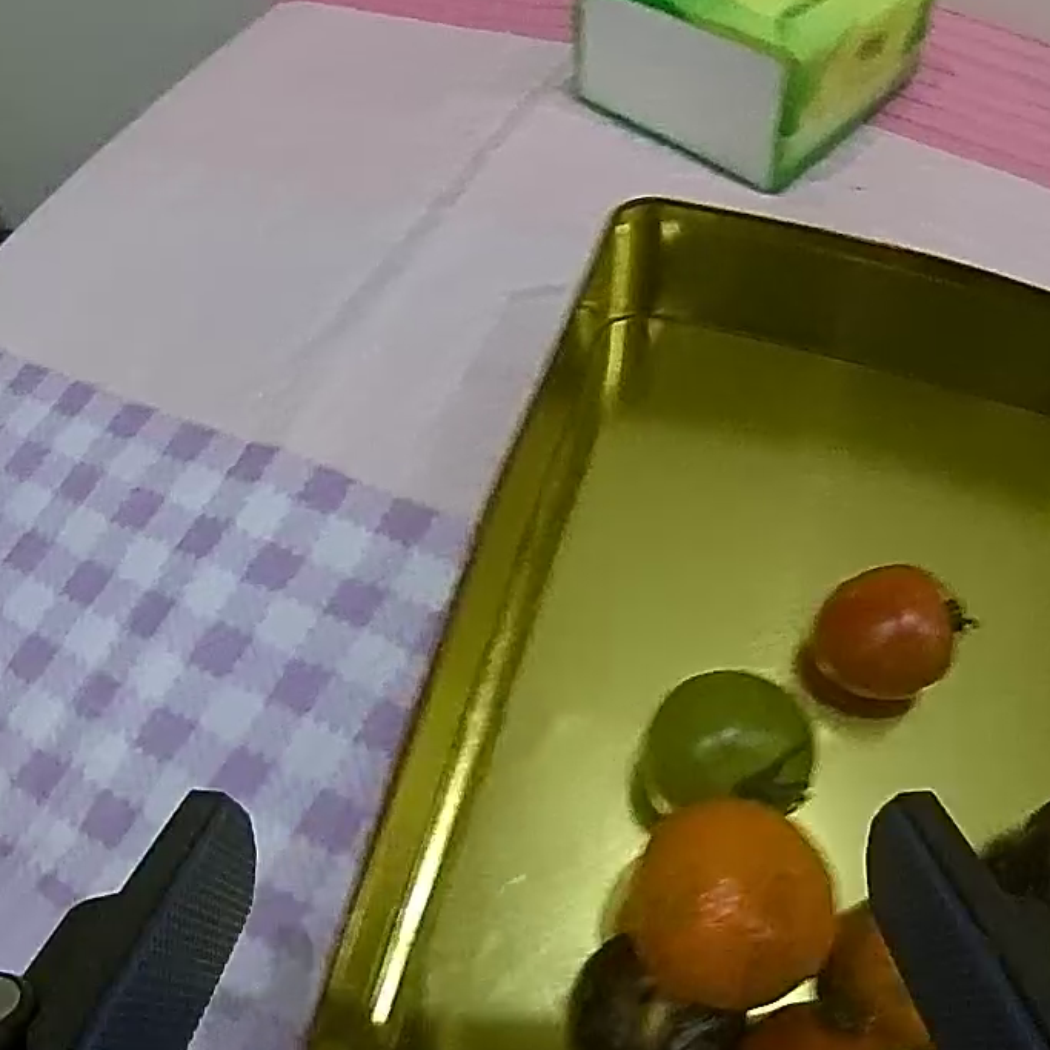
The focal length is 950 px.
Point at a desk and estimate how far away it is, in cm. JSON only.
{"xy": [199, 308], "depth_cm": 30.0}
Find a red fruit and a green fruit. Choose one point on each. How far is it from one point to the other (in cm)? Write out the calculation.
Red fruit: pixel (886, 634), depth ≈ 20.9 cm
Green fruit: pixel (729, 746), depth ≈ 18.9 cm
Offset across the image ≈ 4.5 cm
Depth offset = 20.9 - 18.9 = 2.0 cm
Distance = √(offset across the image² + depth offset²) = √(4.5² + 2.0²) = 4.9 cm
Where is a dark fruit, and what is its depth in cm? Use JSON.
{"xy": [644, 1023], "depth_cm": 16.9}
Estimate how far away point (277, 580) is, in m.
0.245
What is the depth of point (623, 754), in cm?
22.0
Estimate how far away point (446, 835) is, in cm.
20.7
